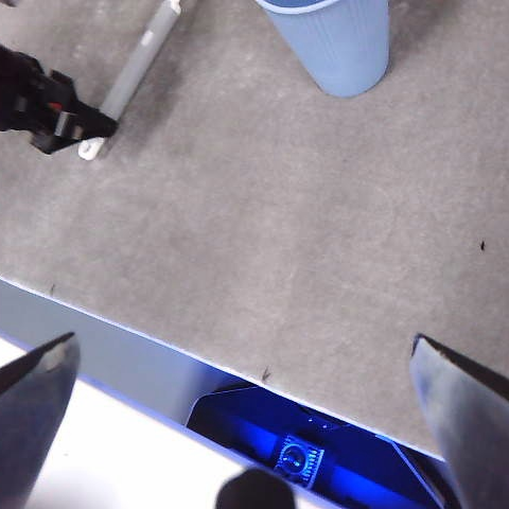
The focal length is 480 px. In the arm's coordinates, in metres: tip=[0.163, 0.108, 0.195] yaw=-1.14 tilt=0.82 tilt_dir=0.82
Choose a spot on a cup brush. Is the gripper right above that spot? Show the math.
Cup brush: pixel (135, 69)
Spot straight below the gripper: (361, 398)
Offset right in the picture ≈ -0.186 m
Offset up in the picture ≈ 0.304 m
Picture right, in the arm's axes = (cos(yaw), sin(yaw)) = (cos(-1.14), sin(-1.14)) = (0.418, -0.909)
Picture up, in the arm's axes = (-sin(yaw), cos(yaw)) = (0.909, 0.418)
Move = offset right × picture right + offset up × picture up = -0.186 × (0.418, -0.909) + 0.304 × (0.909, 0.418) = (0.199, 0.296) m
New position = tip + move = (0.163, 0.108) + (0.199, 0.296) = (0.362, 0.404) m
Length of the move = √(0.199² + 0.296²) = 0.357 m
Lined up (within 0.02 m)? 0.357 ≥ 0.02, so no
